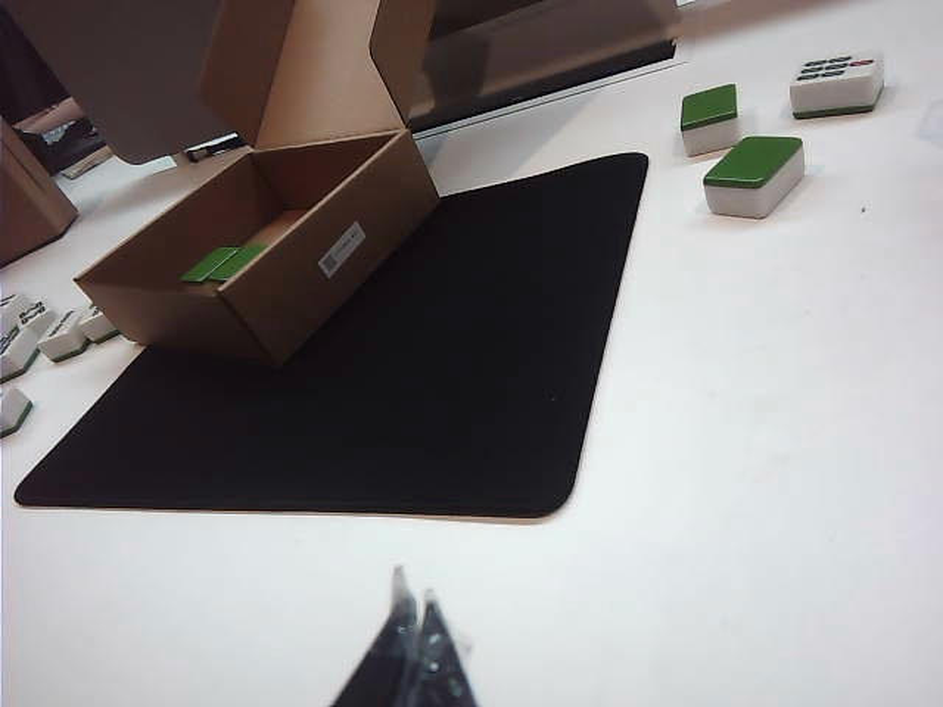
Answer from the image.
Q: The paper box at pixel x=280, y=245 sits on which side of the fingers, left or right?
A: left
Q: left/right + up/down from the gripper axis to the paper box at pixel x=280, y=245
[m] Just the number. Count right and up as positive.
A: -0.115, -0.072
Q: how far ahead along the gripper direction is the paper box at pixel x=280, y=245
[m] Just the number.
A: 0.307
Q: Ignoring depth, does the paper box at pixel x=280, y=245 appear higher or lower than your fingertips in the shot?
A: higher
